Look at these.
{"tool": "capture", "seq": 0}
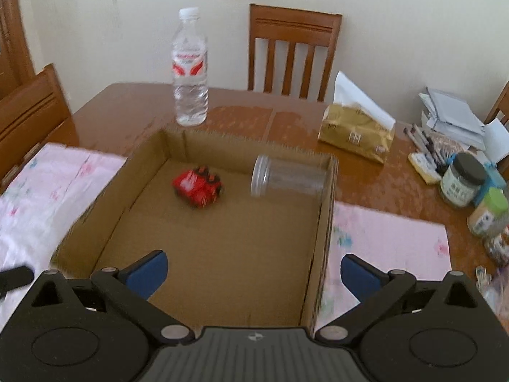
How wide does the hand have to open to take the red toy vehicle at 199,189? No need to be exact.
6 cm.
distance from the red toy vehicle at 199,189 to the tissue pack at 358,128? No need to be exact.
28 cm.
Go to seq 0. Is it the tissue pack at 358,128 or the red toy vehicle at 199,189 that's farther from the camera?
The tissue pack.
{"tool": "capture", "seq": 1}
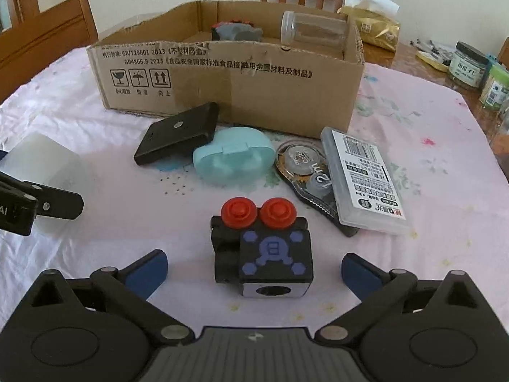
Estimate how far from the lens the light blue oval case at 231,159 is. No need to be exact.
18 cm.
